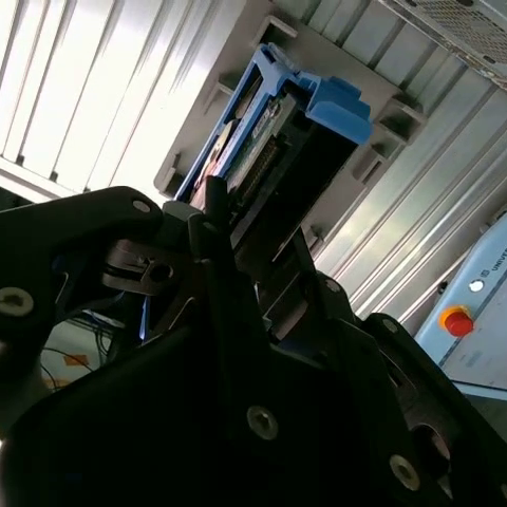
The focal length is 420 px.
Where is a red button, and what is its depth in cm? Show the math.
Pixel: (457, 322)
Edge pixels: (449, 315), (468, 333)
Size in the image = √((468 - 449)² + (333 - 315)²) = 26 px
Actual size ≈ 3.1 cm
Depth = focal length · actual size / size in the image = 420 · 3.1 / 26 = 50.1 cm
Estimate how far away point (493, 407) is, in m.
1.91
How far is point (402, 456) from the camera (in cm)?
7.3
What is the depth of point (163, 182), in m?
0.46
